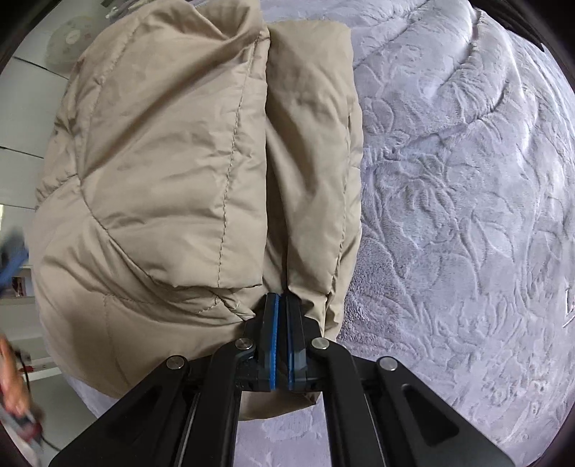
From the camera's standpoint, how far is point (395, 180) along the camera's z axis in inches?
3.95

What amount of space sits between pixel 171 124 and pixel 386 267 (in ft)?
0.409

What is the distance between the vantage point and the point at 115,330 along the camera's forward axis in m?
0.080

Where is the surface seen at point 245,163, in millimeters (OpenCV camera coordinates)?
(-15, -33, 86)

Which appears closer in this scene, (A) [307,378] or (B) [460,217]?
(A) [307,378]

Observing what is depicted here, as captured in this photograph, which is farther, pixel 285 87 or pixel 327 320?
pixel 327 320

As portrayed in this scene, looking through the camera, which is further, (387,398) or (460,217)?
(460,217)

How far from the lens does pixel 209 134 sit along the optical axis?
76mm

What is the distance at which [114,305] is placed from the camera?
0.268 ft

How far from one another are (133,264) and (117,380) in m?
0.074

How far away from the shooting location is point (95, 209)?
0.073 metres

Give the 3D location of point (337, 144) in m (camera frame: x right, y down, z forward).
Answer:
(0.025, -0.045, 0.089)

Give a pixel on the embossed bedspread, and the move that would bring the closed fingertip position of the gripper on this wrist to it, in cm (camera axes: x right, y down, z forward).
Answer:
[459,200], offset (9.2, -5.9, -4.4)

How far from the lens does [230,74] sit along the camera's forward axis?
73 millimetres

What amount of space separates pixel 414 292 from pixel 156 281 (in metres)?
0.128

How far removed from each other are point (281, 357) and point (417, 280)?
8.2 centimetres

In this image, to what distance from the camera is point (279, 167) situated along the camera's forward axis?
0.305 ft

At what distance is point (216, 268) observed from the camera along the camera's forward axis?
8.3 centimetres
